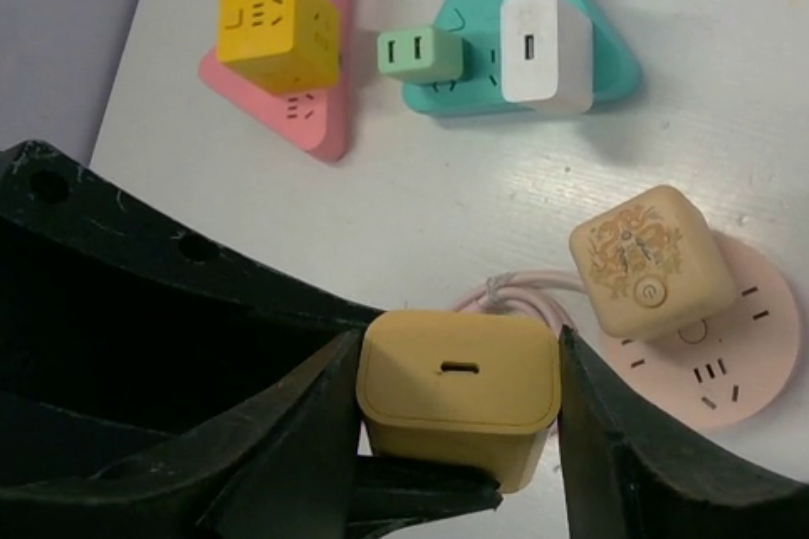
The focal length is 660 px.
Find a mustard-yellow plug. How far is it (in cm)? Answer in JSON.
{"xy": [459, 385], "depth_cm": 13.5}
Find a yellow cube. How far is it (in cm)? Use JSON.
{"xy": [277, 27], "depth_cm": 42.1}
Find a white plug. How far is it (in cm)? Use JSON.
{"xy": [542, 44], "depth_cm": 32.9}
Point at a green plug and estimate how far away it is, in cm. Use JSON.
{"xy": [420, 52], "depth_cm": 37.6}
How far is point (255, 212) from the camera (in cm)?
53.5
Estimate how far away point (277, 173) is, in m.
0.53
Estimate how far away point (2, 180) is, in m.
0.13
